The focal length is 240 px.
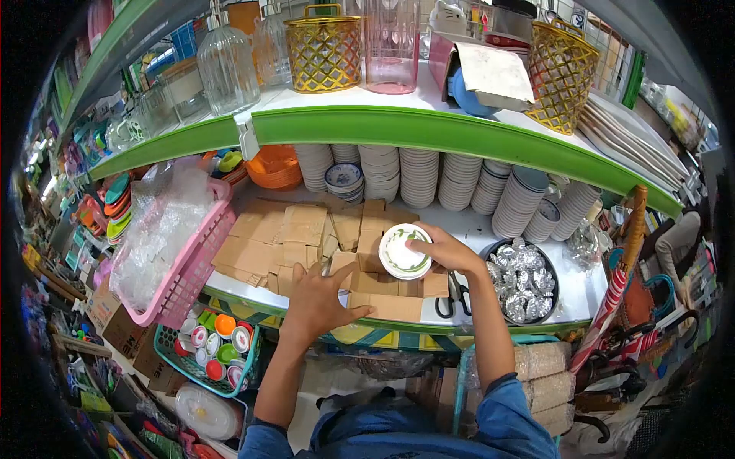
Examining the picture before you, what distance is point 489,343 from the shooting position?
318 millimetres

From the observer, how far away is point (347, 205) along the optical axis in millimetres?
558

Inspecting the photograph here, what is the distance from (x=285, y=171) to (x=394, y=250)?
37.0 cm

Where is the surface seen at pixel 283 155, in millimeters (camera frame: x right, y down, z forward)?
(-278, -226, 669)

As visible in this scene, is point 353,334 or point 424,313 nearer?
point 424,313

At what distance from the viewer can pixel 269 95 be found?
0.910ft

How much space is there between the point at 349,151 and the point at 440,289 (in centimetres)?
42.5

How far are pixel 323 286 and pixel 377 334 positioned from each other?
0.951 ft

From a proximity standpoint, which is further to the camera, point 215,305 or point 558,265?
point 215,305

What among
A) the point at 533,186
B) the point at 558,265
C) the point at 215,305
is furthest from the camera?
the point at 215,305

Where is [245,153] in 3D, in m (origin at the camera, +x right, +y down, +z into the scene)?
(-0.149, -0.087, 0.236)

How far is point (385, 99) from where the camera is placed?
0.234 m

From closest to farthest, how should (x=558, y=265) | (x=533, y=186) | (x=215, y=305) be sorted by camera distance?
(x=533, y=186) → (x=558, y=265) → (x=215, y=305)

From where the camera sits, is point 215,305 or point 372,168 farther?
point 215,305

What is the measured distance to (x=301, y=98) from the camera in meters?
0.250

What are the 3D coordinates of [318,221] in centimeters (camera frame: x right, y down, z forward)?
(-11.2, -1.3, 47.1)

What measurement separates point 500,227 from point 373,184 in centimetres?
33.2

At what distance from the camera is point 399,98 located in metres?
0.237

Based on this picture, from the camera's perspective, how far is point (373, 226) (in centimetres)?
49.8

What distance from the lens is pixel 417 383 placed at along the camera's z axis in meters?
0.835

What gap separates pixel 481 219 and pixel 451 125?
1.397 feet

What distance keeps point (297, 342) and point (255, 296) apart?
24.8cm

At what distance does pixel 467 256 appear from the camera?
34.7 cm
